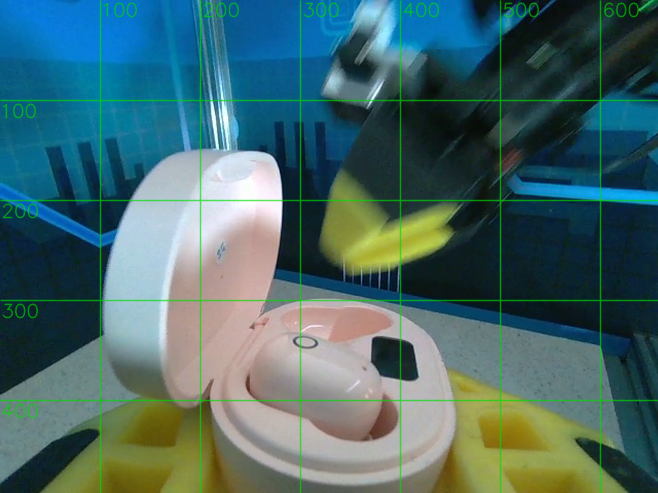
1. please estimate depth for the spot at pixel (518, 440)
6 cm
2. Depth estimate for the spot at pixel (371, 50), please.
23 cm
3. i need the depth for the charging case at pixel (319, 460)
5 cm
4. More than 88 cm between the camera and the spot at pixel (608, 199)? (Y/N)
N
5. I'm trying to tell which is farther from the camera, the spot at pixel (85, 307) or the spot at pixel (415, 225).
the spot at pixel (85, 307)
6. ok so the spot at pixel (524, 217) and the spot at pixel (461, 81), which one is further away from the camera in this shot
the spot at pixel (524, 217)
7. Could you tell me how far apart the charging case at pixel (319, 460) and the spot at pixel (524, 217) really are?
64 cm
